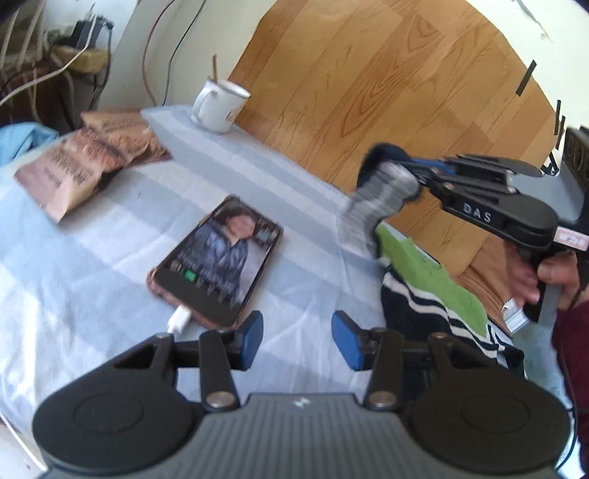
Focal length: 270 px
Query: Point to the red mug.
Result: Not in this picture
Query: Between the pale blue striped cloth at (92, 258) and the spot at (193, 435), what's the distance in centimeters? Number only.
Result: 20.3
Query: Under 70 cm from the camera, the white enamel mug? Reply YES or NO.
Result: YES
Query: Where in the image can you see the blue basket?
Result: Not in this picture
